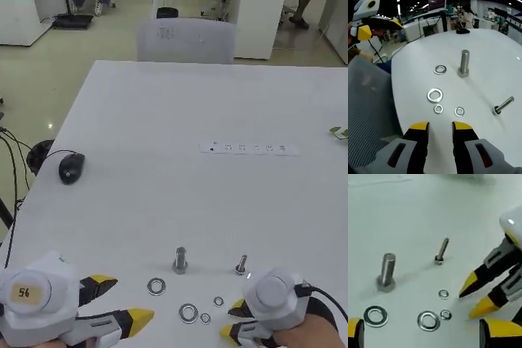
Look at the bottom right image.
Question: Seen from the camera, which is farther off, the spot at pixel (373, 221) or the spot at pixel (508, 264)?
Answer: the spot at pixel (373, 221)

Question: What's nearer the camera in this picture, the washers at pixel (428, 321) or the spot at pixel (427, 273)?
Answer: the washers at pixel (428, 321)

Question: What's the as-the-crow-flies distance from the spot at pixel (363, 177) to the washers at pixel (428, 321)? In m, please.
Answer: approximately 0.569 m

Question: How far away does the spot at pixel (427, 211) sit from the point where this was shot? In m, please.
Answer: approximately 0.549 m

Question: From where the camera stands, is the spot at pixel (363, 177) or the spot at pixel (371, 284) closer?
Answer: the spot at pixel (371, 284)

